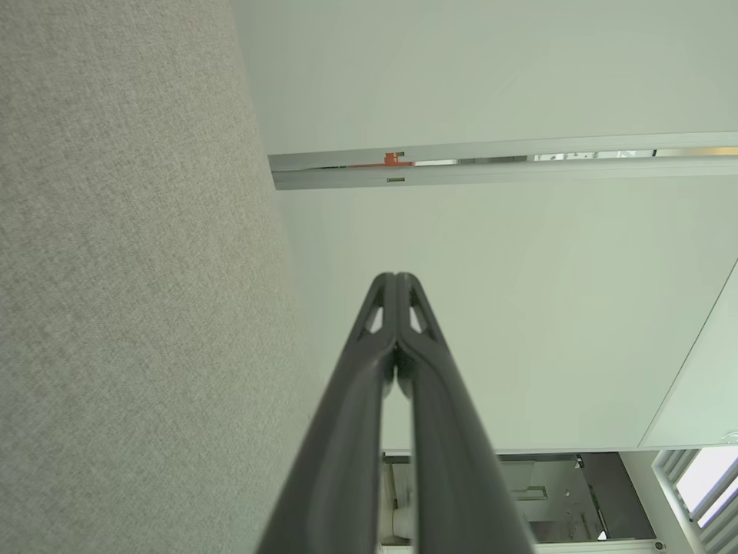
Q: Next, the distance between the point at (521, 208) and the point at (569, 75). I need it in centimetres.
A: 24 centimeters
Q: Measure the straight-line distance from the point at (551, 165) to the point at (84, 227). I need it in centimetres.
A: 72 centimeters
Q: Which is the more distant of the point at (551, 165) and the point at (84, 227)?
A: the point at (551, 165)
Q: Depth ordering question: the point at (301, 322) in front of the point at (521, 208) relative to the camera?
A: yes
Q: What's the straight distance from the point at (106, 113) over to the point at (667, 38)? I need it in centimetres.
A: 76 centimeters
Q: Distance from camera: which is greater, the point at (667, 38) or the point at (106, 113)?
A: the point at (667, 38)
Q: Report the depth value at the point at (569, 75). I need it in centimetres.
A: 59 centimeters
